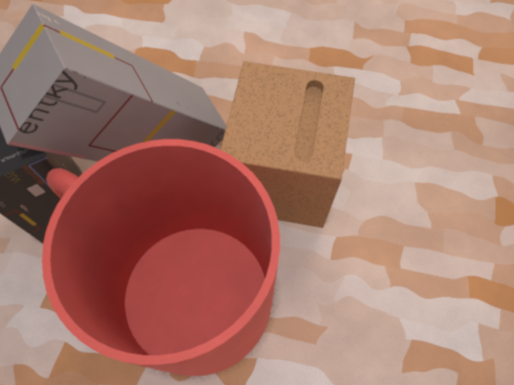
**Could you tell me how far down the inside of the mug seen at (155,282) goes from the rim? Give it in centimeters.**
10.1 centimeters.

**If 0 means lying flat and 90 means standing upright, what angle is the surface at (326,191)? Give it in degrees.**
90°.

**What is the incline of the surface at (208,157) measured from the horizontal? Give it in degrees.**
89°.

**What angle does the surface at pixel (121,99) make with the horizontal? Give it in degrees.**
90°.

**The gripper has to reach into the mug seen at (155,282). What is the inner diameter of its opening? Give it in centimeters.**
8.6 centimeters.

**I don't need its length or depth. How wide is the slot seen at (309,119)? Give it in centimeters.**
1.0 centimeters.

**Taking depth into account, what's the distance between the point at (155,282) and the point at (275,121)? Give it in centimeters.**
12.1 centimeters.

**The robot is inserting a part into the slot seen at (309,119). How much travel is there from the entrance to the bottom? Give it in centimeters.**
0.6 centimeters.

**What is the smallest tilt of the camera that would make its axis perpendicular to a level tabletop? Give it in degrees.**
25°.

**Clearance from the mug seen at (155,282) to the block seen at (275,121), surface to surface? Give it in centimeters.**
1.5 centimeters.

